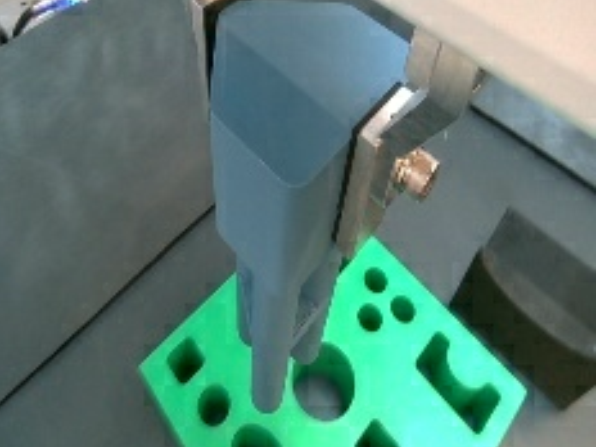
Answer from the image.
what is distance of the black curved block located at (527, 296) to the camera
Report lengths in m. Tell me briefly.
The camera is separated from the black curved block located at (527, 296) by 0.410m.
